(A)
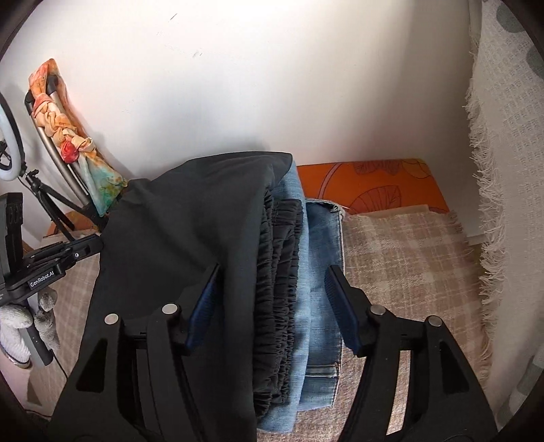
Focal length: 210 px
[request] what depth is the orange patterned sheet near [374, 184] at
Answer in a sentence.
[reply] Measured from the camera, the orange patterned sheet near [374, 184] is 9.3 in away.
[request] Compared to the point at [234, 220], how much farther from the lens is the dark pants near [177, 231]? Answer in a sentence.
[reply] The depth offset of the dark pants near [177, 231] relative to the point at [234, 220] is 0.8 in.
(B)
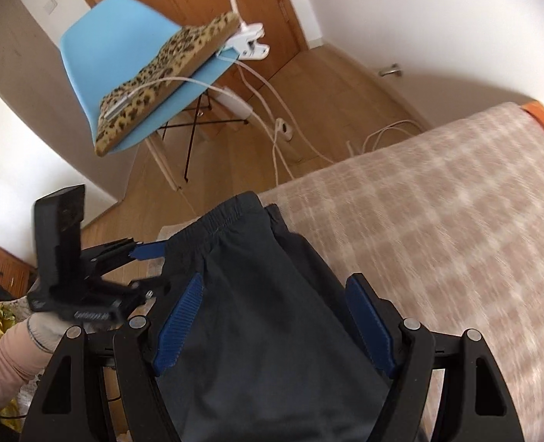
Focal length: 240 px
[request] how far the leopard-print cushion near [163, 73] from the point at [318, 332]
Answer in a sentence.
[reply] Going straight from the leopard-print cushion near [163, 73] to the point at [318, 332] covers 17.5 in.
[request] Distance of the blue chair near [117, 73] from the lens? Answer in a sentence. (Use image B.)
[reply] Looking through the camera, the blue chair near [117, 73] is about 19.4 in away.
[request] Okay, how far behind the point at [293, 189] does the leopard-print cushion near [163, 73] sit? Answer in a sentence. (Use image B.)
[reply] The extra depth of the leopard-print cushion near [163, 73] over the point at [293, 189] is 4.8 in.
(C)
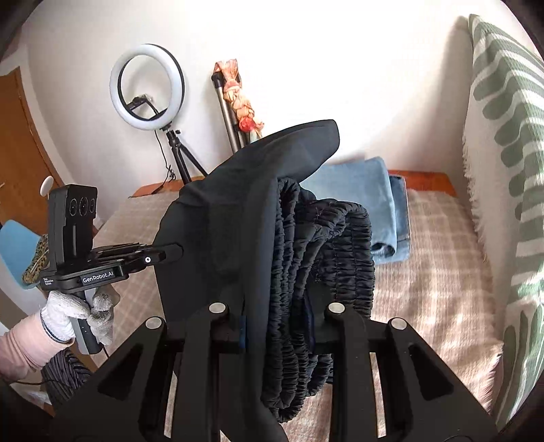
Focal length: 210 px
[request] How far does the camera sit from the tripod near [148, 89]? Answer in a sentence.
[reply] Judging by eye, the tripod near [148, 89] is 18.0 in from the camera.
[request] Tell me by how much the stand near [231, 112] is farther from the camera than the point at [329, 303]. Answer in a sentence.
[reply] Relative to the camera, the stand near [231, 112] is deeper than the point at [329, 303] by 13.4 in.
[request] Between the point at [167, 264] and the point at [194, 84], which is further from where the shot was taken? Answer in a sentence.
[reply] Of the point at [194, 84] and the point at [167, 264], the one with the larger depth is the point at [194, 84].
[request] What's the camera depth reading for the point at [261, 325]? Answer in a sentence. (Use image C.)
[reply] The camera sees the point at [261, 325] at a depth of 3.5 in.
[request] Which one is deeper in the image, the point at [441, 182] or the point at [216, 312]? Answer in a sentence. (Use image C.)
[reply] As for the point at [216, 312] and the point at [441, 182], the farther away is the point at [441, 182].
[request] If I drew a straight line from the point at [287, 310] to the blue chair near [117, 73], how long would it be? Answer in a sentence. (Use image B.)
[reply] Taking depth into account, the point at [287, 310] and the blue chair near [117, 73] are 29.4 in apart.
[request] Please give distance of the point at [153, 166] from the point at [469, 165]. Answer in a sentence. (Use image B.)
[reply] The real-world distance between the point at [153, 166] and the point at [469, 165] is approximately 49.0 in.
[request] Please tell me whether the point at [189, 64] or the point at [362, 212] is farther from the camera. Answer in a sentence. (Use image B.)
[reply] Seen from the camera, of the point at [189, 64] and the point at [362, 212] the further one is the point at [189, 64].
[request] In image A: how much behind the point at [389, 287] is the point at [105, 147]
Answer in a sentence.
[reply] Depth-wise, the point at [105, 147] exceeds the point at [389, 287] by 3.1 in.
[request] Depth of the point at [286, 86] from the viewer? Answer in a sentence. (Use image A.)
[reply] The range from the camera to the point at [286, 86] is 7.3 in.
